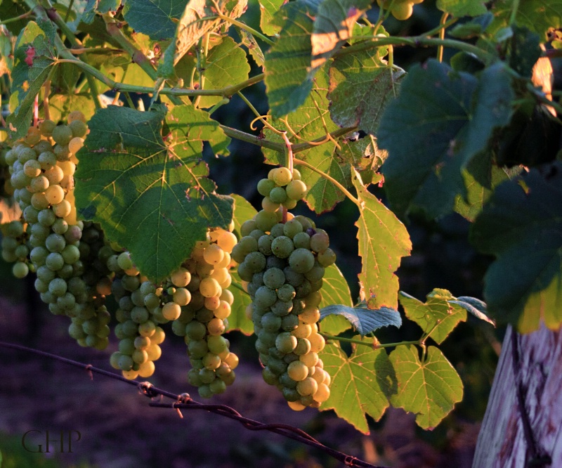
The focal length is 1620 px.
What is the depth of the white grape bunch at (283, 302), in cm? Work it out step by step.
Edge pixels: (262, 179), (320, 405)
True size ≈ 16.8 cm
Size in pixels = √((320 − 262)² + (405 − 179)²) = 233 px
Depth = focal length × true size ÷ size in pixels = 1620 × 16.8 ÷ 233 = 116.8 cm
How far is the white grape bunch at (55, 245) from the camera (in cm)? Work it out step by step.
Edge pixels: (73, 112), (94, 348)
True size ≈ 18.3 cm
Size in pixels = √((94 − 73)² + (348 − 112)²) = 237 px
Depth = focal length × true size ÷ size in pixels = 1620 × 18.3 ÷ 237 = 125.1 cm
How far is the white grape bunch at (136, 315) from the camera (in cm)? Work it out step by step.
Edge pixels: (126, 252), (131, 379)
True size ≈ 9.9 cm
Size in pixels = √((131 − 126)² + (379 − 252)²) = 127 px
Depth = focal length × true size ÷ size in pixels = 1620 × 9.9 ÷ 127 = 126.3 cm
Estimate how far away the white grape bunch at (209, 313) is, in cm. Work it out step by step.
Edge pixels: (208, 232), (210, 397)
True size ≈ 12.4 cm
Size in pixels = √((210 − 208)² + (397 − 232)²) = 165 px
Depth = focal length × true size ÷ size in pixels = 1620 × 12.4 ÷ 165 = 121.7 cm
